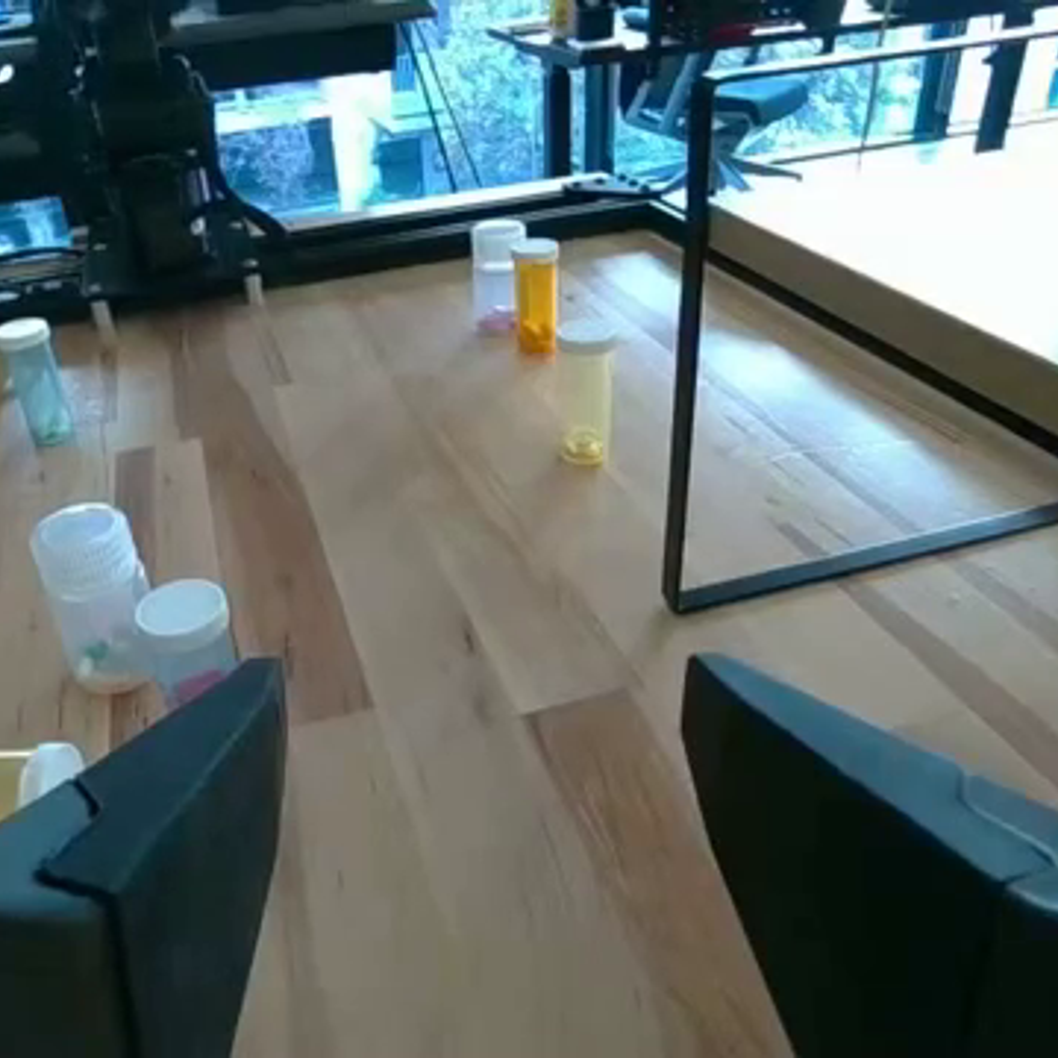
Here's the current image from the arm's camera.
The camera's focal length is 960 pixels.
Input: Switching sharp focus from the white cap at (86, 562) to the yellow bottle at (539, 251), should the focus distance move nearer or farther?
Output: farther
Input: Where would the white cap at (86, 562) land, top or bottom, once the image is given a quarter-turn clockwise?
Output: top
Input: Would light from a torch held at the yellow bottle at (539, 251) have to travel right or left across the picture to reach the white cap at (86, 562)?
Output: left
Input: If the true camera distance of the yellow bottle at (539, 251) were mistakenly recorded as the distance of the white cap at (86, 562), would the recorded value for the white cap at (86, 562) be too low or too high?
Output: too high
